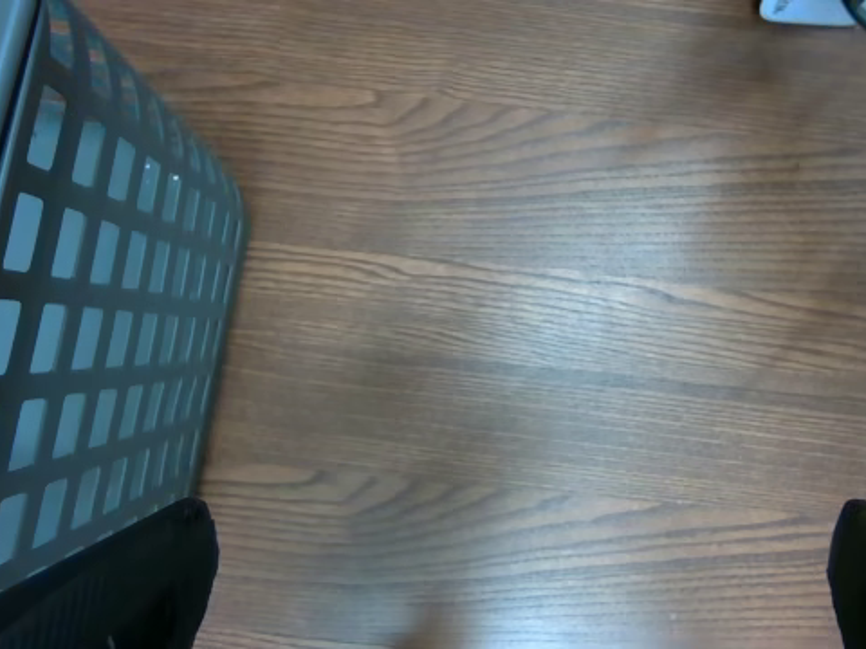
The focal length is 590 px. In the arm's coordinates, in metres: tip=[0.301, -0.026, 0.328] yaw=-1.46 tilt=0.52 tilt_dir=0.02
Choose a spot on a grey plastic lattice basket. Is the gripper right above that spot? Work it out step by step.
Grey plastic lattice basket: pixel (91, 226)
Going straight down, the gripper lands at: (485, 400)
Offset right in the image ≈ -0.160 m
Offset up in the image ≈ 0.079 m
Image right, in the arm's axes = (cos(yaw), sin(yaw)) = (cos(-1.46), sin(-1.46)) = (0.111, -0.994)
Image up, in the arm's axes = (-sin(yaw), cos(yaw)) = (0.994, 0.111)
Move = offset right × image right + offset up × image up = -0.160 × (0.111, -0.994) + 0.079 × (0.994, 0.111) = (0.061, 0.168) m
New position = tip + move = (0.301, -0.026) + (0.061, 0.168) = (0.362, 0.142) m
Length of the move = √(0.061² + 0.168²) = 0.179 m
Lined up (within 0.02 m)? 0.179 ≥ 0.02, so no
